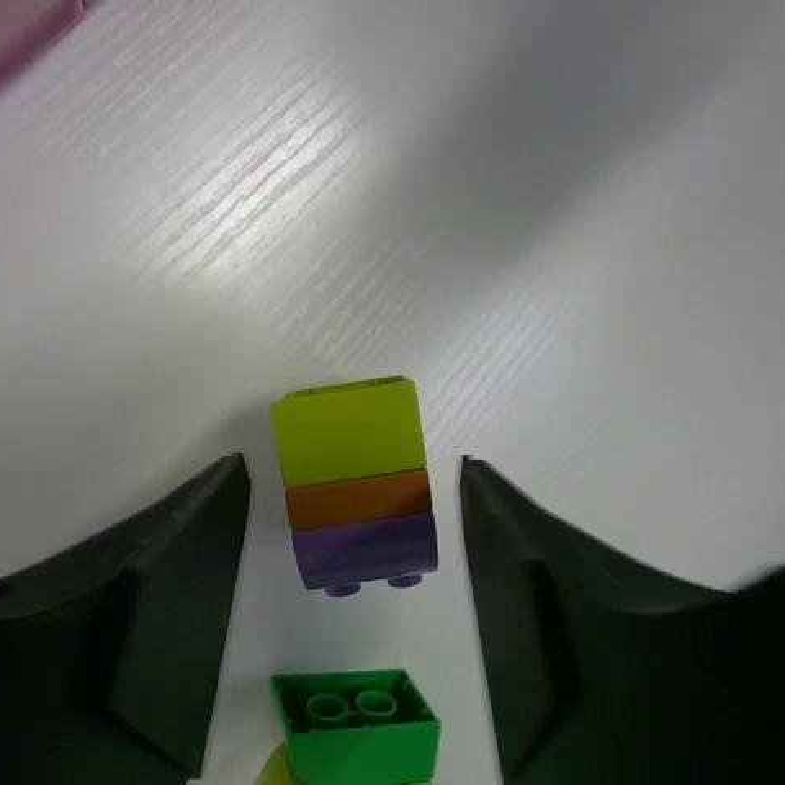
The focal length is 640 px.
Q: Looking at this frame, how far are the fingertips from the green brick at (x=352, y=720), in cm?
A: About 9 cm.
